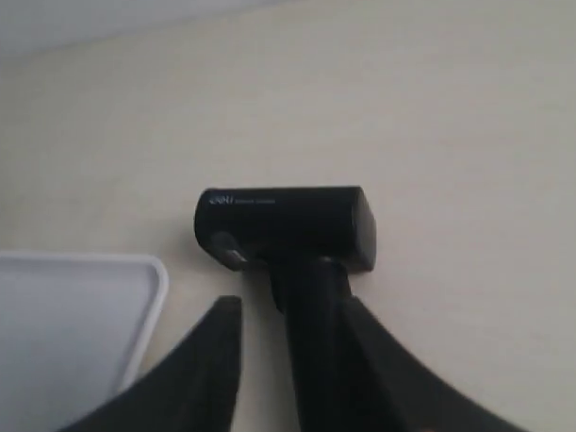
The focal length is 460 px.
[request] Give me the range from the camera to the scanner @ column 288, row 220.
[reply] 24.8 cm.
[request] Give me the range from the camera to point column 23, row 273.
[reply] 43.1 cm.
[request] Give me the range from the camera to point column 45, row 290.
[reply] 40.2 cm.
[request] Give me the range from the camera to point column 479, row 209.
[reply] 29.3 cm.
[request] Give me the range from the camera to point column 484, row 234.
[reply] 28.3 cm.
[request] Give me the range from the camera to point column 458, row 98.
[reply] 35.5 cm.
